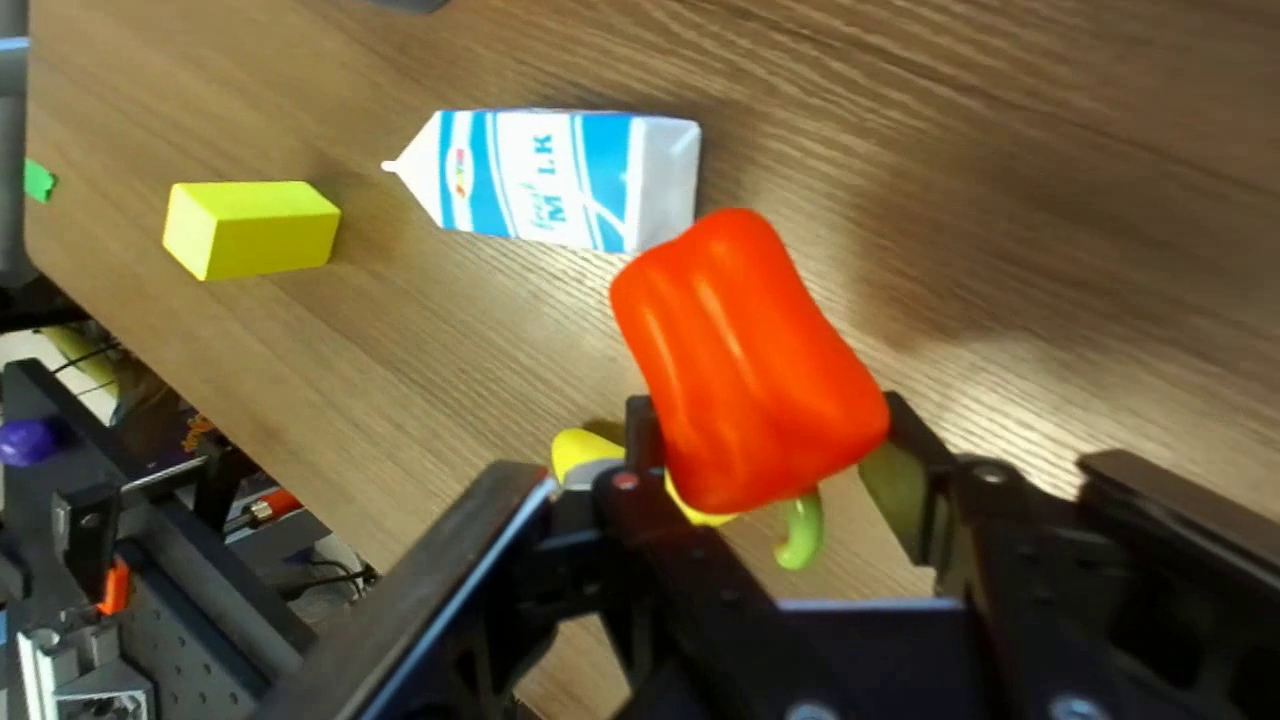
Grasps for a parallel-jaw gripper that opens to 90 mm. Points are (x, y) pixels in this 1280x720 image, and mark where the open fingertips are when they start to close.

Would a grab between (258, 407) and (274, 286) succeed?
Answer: No

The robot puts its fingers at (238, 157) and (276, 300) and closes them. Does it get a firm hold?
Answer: Yes

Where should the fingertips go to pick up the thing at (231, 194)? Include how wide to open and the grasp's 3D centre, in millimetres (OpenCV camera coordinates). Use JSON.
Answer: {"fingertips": [[210, 176], [312, 281]], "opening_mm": 75, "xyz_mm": [-163, -58, 313]}

